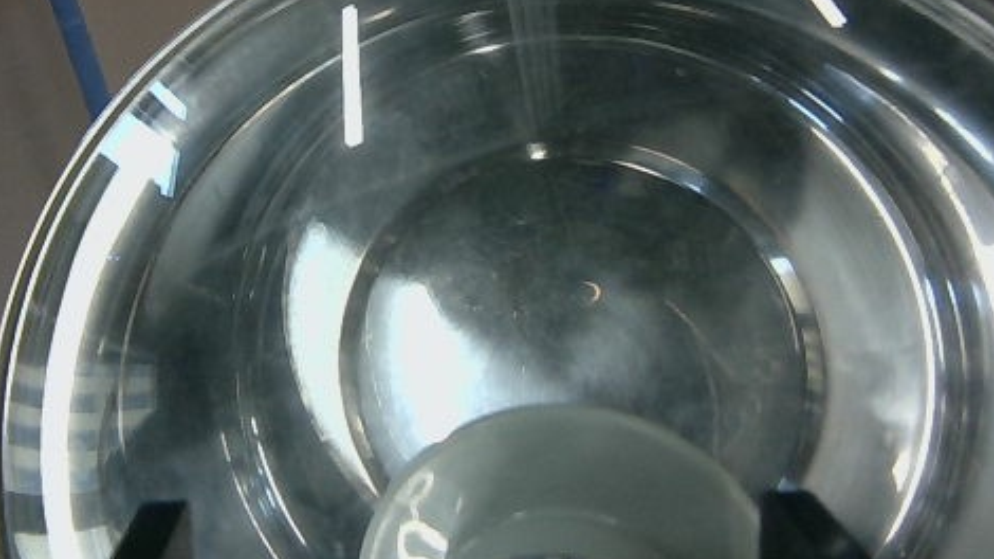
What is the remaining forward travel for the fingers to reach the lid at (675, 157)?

Approximately 10.5 centimeters.

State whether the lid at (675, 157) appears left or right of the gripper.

right

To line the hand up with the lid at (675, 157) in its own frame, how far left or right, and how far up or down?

Right: 6.2 centimeters; up: 4.9 centimeters.

